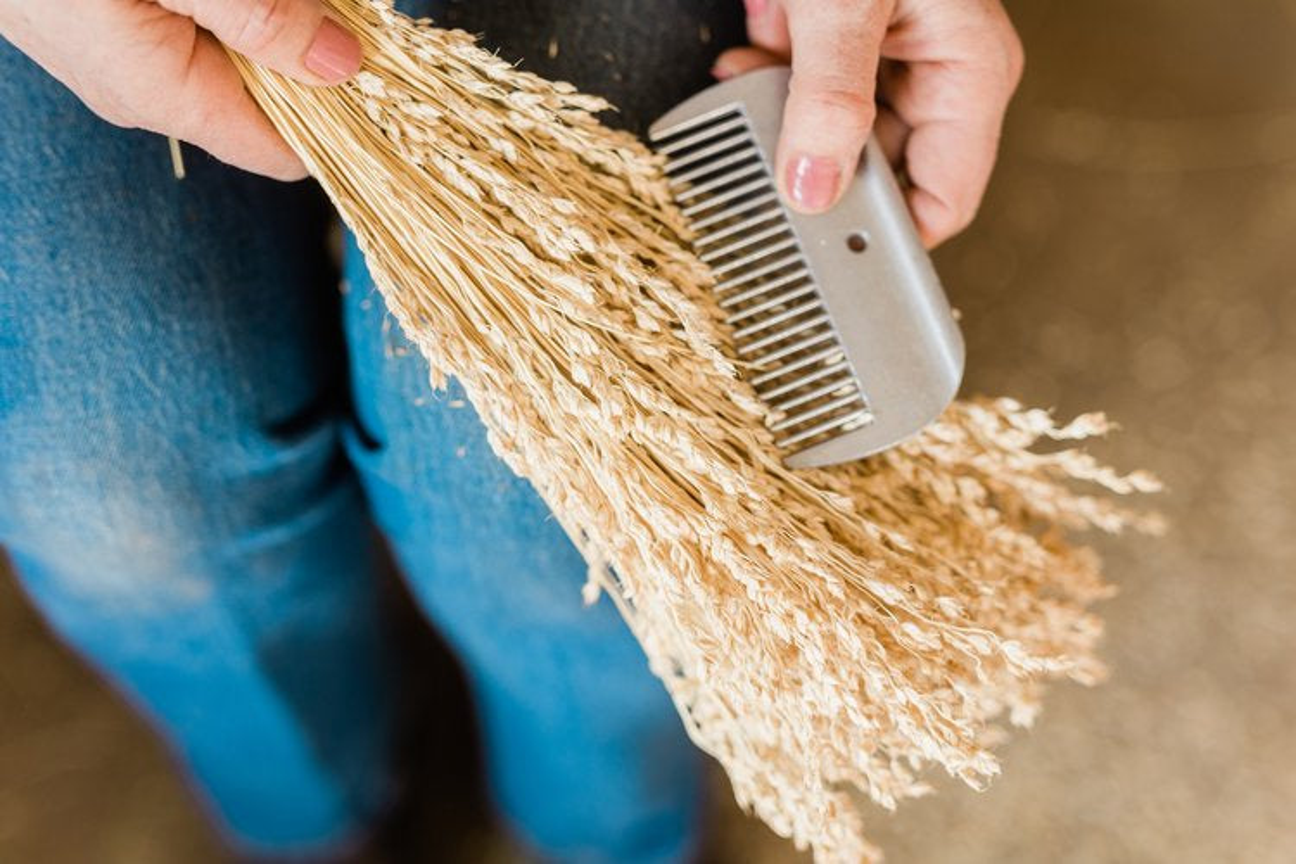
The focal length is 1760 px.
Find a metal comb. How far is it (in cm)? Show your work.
Position in the image: (811, 280)
Edge pixels: (700, 94), (904, 436)
Size in pixels = √((904 − 700)² + (436 − 94)²) = 398 px
True size ≈ 9.6 cm
Depth = focal length × true size ÷ size in pixels = 1760 × 9.6 ÷ 398 = 42.5 cm
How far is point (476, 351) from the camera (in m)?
0.382
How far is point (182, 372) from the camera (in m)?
0.440
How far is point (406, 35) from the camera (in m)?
0.388
